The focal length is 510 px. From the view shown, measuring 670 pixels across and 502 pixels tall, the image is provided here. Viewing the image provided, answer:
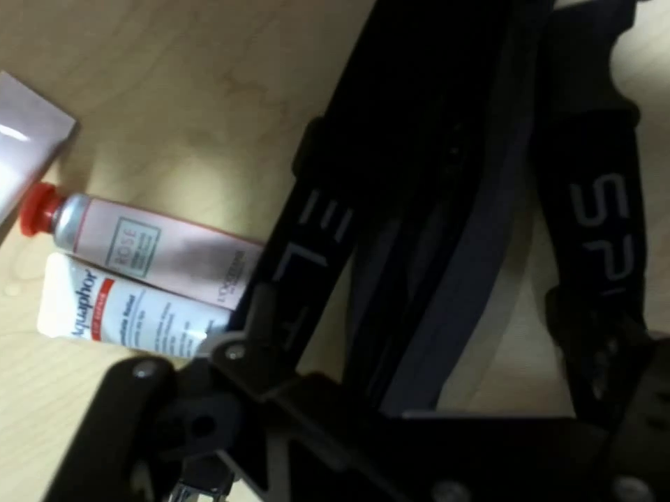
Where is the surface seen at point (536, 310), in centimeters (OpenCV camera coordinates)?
(7.3, 2.2, 18.8)

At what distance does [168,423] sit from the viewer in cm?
10.5

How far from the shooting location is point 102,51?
0.498ft

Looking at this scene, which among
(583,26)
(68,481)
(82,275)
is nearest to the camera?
(68,481)

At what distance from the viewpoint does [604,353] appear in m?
0.137

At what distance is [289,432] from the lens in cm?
9.0

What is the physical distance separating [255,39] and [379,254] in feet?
0.247

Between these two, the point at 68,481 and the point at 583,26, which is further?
the point at 583,26

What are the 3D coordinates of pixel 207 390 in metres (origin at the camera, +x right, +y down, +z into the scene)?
(-0.028, 0.030, 0.111)

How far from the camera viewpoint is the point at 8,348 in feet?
0.612

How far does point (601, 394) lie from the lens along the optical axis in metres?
0.138

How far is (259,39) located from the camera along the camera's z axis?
0.152 metres

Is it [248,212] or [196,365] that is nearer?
[196,365]

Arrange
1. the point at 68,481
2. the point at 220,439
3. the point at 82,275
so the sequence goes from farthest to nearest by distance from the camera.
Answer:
1. the point at 82,275
2. the point at 220,439
3. the point at 68,481

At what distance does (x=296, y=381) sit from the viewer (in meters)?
0.097

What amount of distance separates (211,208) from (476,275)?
3.47 inches

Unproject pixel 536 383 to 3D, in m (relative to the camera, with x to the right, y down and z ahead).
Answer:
(0.077, 0.051, 0.199)

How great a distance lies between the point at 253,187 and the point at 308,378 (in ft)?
0.283

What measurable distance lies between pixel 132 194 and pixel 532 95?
12.7 cm

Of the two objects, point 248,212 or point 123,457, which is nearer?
point 123,457

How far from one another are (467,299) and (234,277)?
0.252 feet

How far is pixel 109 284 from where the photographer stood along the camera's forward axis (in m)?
0.165

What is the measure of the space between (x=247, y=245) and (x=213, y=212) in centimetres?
1.6
